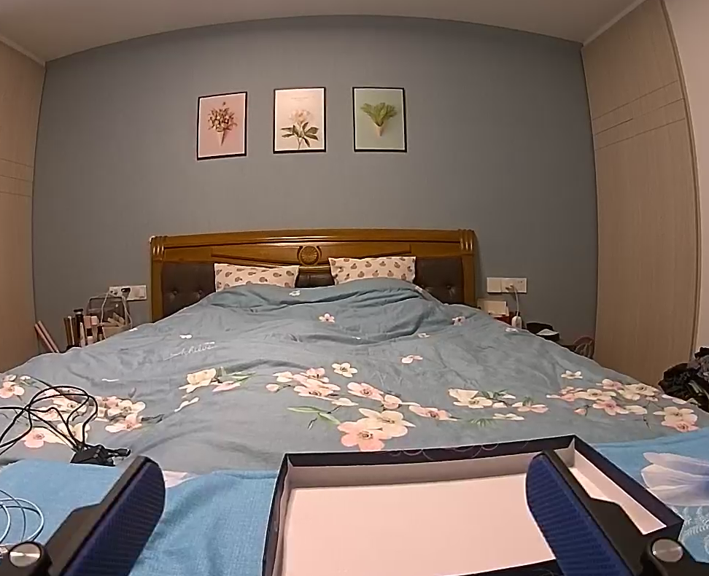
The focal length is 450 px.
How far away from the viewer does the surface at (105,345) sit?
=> 1.33 m
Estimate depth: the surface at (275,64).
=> 2.42 m
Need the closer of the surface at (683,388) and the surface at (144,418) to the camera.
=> The surface at (144,418)
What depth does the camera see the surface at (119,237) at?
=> 2.44 m
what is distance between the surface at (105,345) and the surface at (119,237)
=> 1.34 m
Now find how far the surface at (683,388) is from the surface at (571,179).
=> 1.54 m
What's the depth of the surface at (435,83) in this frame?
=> 2.47 m
